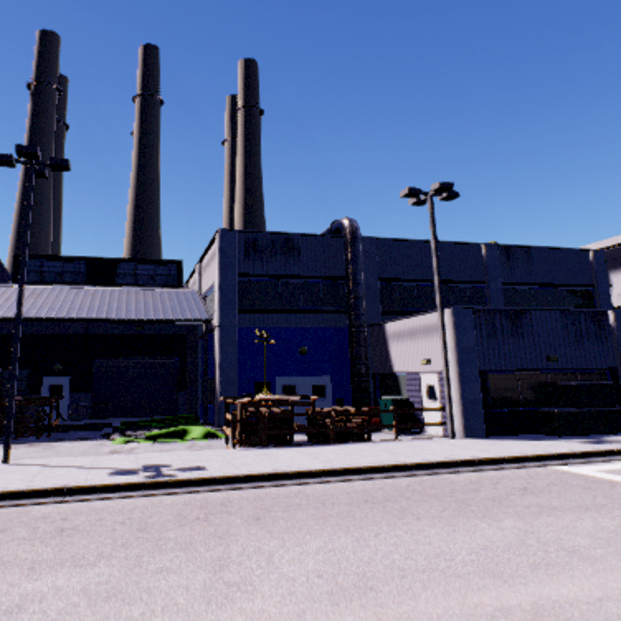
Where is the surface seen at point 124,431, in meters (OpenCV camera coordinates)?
(-8.48, 5.41, 24.07)

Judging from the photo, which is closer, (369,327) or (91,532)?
(91,532)

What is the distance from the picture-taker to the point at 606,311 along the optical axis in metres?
24.4

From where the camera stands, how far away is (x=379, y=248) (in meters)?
30.2

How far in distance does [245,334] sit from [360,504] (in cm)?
1613

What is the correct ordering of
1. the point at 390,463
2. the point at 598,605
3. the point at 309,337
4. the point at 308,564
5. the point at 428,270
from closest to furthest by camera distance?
the point at 598,605
the point at 308,564
the point at 390,463
the point at 309,337
the point at 428,270

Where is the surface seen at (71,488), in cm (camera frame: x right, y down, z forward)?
(-559, 408, 1241)

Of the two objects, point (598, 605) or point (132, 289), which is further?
point (132, 289)

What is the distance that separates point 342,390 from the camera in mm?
28366

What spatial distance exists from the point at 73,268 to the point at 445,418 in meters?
25.4

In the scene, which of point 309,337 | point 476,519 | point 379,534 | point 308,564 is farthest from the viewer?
point 309,337

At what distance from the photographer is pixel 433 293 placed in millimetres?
31054

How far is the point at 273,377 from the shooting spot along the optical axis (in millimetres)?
27209

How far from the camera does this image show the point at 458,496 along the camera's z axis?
40.9ft

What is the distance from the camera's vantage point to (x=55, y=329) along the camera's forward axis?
1207 inches

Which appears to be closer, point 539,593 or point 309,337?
point 539,593

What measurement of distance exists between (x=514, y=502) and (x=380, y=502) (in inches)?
108

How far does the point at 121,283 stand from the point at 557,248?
28.5 metres

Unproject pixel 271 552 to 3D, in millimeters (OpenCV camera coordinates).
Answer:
(-640, 3707, 8611)

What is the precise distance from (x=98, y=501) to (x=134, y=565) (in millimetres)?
4765

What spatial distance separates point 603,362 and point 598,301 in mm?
12331

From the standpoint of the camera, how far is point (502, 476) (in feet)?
48.6

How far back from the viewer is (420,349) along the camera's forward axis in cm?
2419
